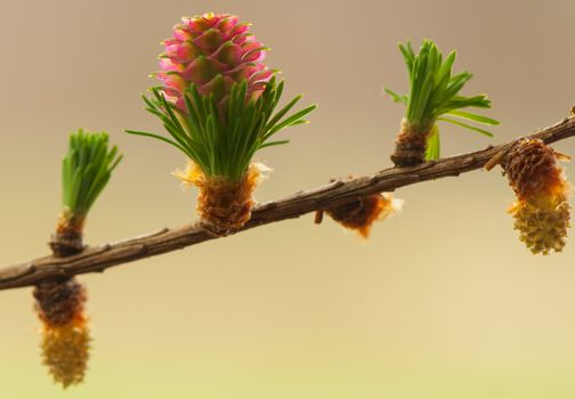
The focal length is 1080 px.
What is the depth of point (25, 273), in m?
0.144
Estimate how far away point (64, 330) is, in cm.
14.7
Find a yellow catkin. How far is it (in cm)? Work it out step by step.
Location: (539, 196)
Edge pixels: (527, 139), (548, 253)
Apparent span = sqrt((548 - 527)^2 + (253 - 139)^2) = 116 px
Actual span: about 1.2 cm
Depth = focal length * actual span / apparent span = 1080 * 1.2 / 116 = 11.2 cm
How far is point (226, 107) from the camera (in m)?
0.121
